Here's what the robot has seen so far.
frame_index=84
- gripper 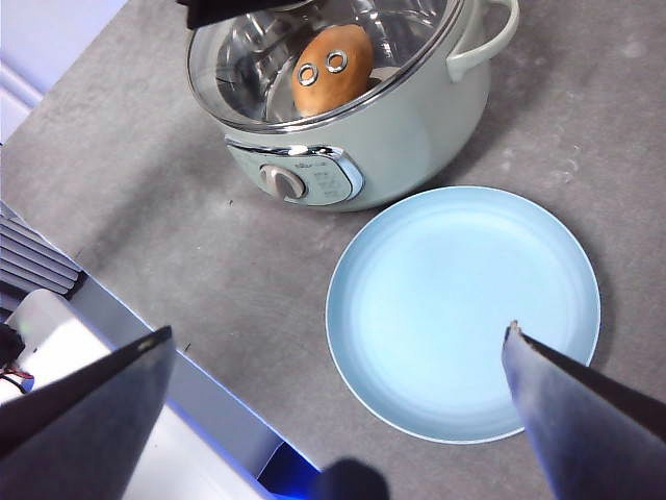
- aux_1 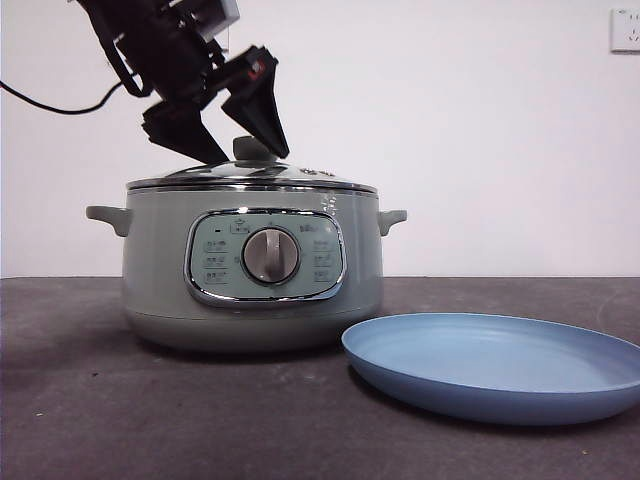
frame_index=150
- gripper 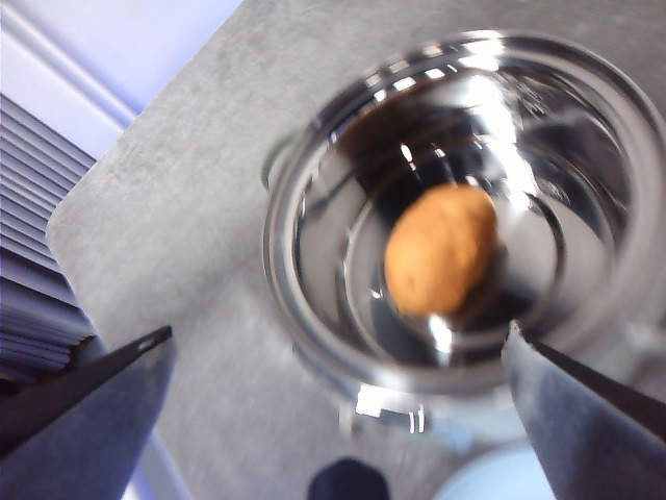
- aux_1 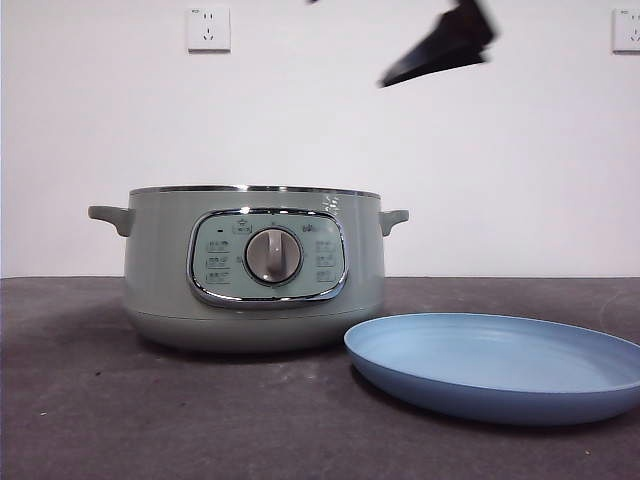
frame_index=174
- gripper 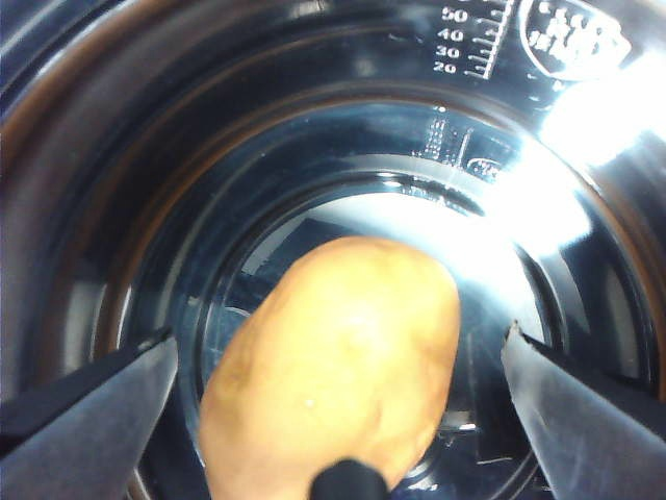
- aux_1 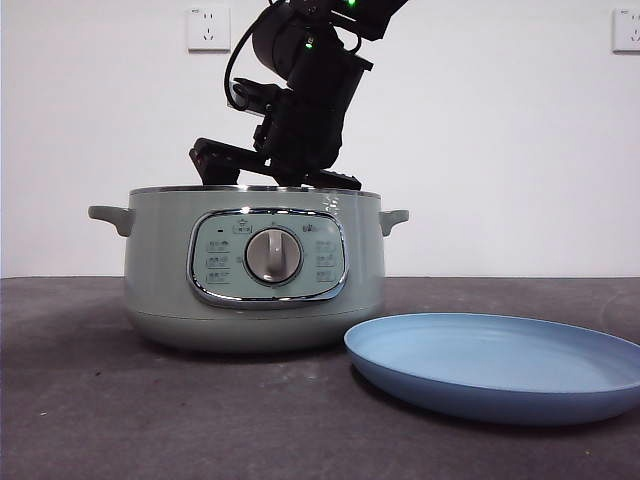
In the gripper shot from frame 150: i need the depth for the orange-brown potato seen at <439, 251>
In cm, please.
Close to 29.0 centimetres.
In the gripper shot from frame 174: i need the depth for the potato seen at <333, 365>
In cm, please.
Approximately 10.3 centimetres.
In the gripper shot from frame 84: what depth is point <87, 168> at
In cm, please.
That's 63.1 centimetres.
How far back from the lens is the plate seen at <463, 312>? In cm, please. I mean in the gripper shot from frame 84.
36.5 centimetres.
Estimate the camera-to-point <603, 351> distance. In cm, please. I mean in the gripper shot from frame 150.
About 20.7 centimetres from the camera.
